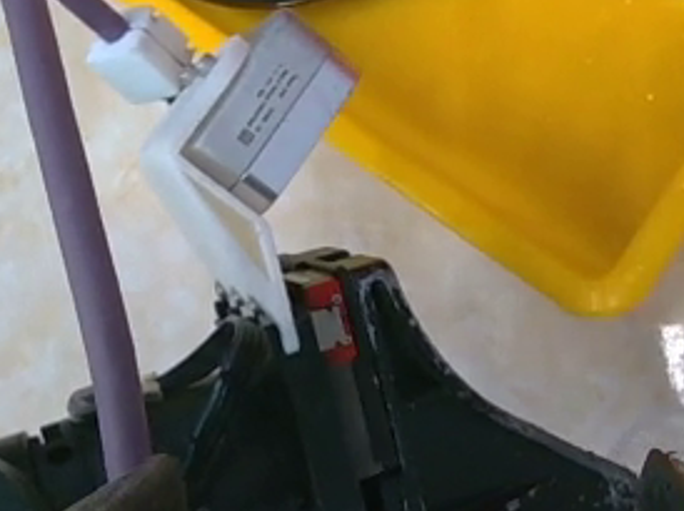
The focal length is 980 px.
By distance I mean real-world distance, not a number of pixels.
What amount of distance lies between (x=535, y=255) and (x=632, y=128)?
8.1cm

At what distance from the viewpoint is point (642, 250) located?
11.34 inches

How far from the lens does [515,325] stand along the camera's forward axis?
1.221ft

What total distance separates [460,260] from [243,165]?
0.180 meters

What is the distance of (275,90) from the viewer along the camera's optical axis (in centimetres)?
22.2

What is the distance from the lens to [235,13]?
1.370ft

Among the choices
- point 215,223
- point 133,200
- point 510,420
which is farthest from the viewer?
point 133,200

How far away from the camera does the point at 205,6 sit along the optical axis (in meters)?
0.420

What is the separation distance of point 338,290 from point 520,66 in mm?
187

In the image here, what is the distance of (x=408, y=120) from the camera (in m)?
0.398

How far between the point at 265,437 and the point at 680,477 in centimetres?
11.8

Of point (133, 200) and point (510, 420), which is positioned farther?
point (133, 200)

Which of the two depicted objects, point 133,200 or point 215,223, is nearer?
point 215,223

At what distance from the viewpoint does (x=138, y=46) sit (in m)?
0.225

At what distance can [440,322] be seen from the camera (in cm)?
38.8

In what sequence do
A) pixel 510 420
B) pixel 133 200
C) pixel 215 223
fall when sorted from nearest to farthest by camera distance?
pixel 215 223, pixel 510 420, pixel 133 200

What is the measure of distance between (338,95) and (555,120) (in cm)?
16.3

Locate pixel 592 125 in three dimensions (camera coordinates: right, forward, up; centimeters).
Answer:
(9.3, 36.1, 4.8)

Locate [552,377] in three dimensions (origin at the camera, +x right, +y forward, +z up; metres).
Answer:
(0.080, 0.363, -0.046)

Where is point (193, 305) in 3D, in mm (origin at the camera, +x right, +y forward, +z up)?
(-66, 451, -23)

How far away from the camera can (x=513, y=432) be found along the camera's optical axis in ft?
0.807

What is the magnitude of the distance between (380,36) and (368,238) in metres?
0.082
